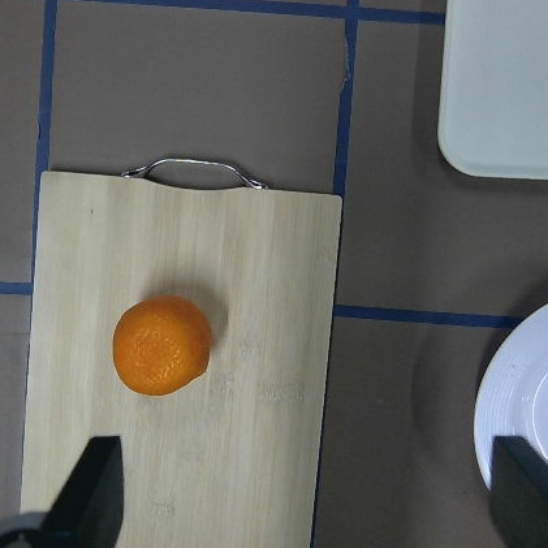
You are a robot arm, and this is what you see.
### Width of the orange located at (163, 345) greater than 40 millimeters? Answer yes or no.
yes

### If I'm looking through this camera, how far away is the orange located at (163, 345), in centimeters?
approx. 42.1 centimeters

